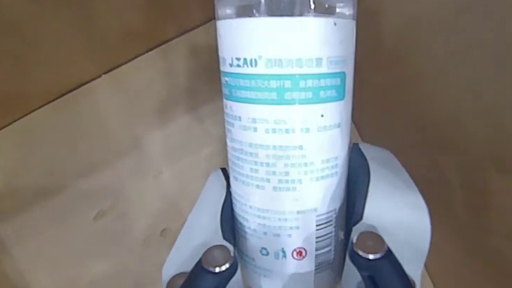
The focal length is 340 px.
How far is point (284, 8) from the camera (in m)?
0.09
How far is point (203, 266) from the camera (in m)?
0.08
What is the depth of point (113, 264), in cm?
17.5
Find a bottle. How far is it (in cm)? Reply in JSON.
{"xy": [287, 23], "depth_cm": 8.7}
